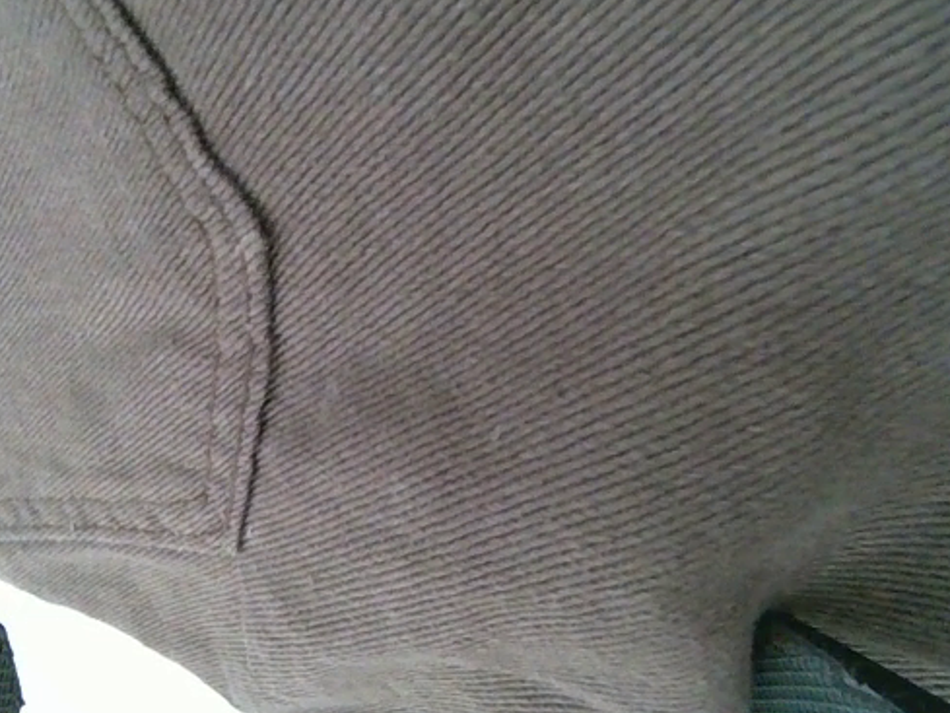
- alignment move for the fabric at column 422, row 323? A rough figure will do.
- Right by 5 mm / up by 38 mm.
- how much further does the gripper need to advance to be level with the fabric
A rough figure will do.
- Around 20 mm.
